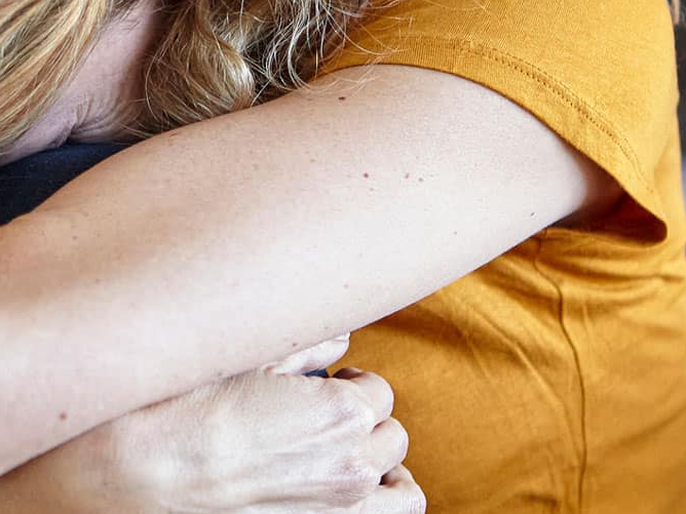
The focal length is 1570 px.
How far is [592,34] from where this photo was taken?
0.65 meters

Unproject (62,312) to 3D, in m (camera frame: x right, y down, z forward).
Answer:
(-0.10, 0.02, 0.53)

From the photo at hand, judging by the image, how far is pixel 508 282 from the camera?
26.9 inches

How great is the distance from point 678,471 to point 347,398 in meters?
0.25

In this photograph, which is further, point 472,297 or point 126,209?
point 472,297

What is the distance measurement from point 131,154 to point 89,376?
95mm

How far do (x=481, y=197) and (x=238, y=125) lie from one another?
0.31 feet

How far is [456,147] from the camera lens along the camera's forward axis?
1.98 ft

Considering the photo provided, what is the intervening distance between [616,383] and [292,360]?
19 centimetres

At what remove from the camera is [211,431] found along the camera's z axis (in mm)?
579

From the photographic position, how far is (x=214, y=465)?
58 cm

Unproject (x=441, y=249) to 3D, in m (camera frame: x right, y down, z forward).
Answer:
(0.04, 0.00, 0.60)

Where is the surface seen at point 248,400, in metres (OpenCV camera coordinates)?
(-0.04, 0.05, 0.59)

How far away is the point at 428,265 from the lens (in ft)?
1.98

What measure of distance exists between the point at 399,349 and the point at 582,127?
0.12 m

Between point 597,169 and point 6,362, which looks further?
point 597,169

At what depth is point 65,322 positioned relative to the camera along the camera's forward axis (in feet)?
1.75

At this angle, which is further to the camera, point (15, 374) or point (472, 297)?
point (472, 297)

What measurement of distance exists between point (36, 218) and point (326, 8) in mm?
171

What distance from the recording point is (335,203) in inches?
22.6

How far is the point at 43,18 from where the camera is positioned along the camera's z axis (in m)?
0.57
